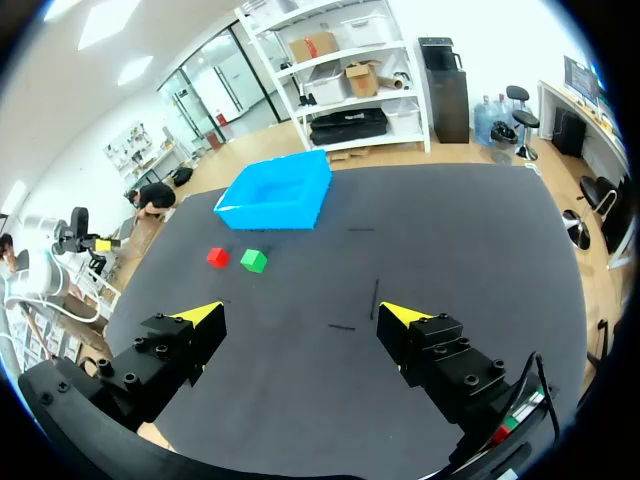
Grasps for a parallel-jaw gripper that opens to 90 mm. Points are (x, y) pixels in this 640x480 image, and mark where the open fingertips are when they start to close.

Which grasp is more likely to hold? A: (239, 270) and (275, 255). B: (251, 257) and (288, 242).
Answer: A

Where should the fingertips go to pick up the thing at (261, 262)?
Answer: [[245, 276], [268, 251]]

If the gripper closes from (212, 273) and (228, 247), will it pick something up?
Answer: Yes

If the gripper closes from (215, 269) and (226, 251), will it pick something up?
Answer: Yes

